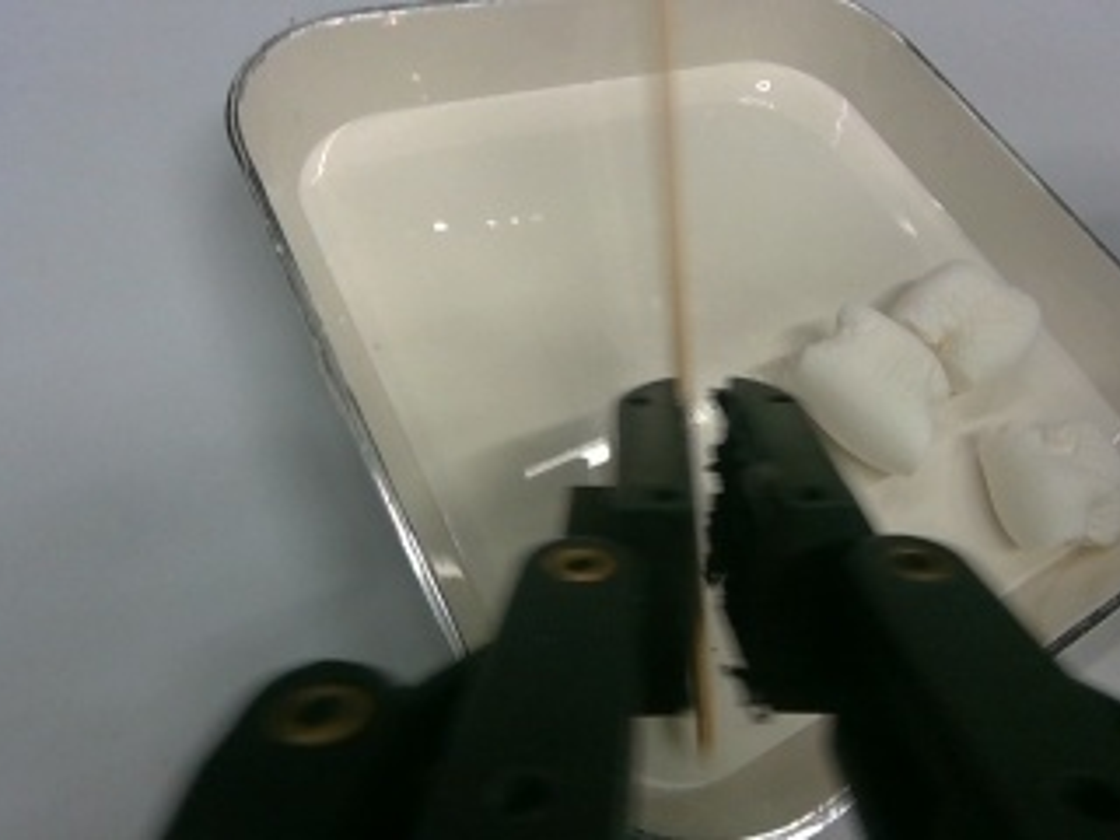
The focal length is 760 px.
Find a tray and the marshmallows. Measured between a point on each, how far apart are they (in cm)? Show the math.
Tray: pixel (435, 313), depth: about 13.0 cm
Marshmallows: pixel (880, 376), depth: about 12.5 cm
Offset in the image plane: about 7.5 cm
Depth offset = 13.0 - 12.5 = 0.5 cm
Distance = sqrt(offset in the image plane^2 + depth offset^2) = sqrt(7.5^2 + 0.5^2) = 7.5 cm
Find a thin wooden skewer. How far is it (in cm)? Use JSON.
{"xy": [670, 246], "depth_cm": 15.2}
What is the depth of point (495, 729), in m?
0.05
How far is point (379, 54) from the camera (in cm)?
14.2
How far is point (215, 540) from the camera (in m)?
0.10
